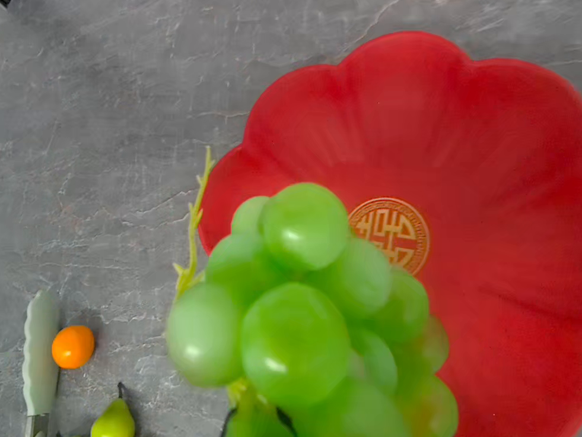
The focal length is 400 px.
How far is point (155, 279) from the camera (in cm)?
34.9
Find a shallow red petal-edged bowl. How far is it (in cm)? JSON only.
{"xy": [449, 144], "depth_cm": 28.4}
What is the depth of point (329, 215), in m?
0.085
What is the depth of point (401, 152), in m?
0.303
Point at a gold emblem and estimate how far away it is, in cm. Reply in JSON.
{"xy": [386, 221], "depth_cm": 29.2}
